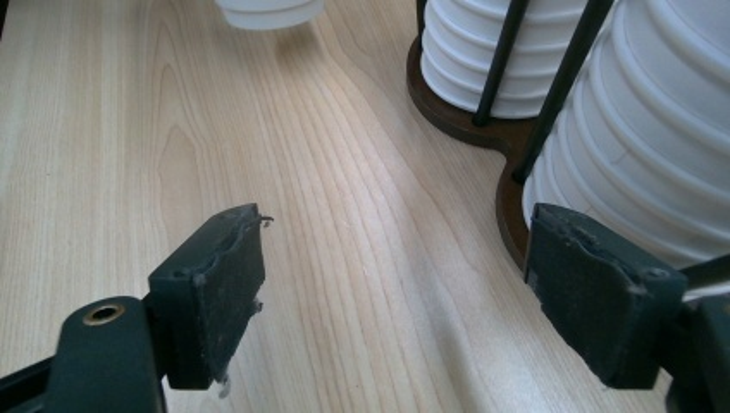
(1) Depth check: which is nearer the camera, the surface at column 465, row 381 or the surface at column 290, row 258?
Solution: the surface at column 465, row 381
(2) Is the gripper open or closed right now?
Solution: It is open.
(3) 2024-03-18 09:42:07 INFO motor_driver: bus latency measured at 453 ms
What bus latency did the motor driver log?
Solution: 453 ms
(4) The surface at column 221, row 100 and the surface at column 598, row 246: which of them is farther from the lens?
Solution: the surface at column 221, row 100
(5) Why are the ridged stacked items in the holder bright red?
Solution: They aren't red; they're white.
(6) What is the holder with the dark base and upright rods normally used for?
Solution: It is used to keep stacked items upright and tidy.
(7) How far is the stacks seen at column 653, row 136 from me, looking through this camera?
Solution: 3.6 inches
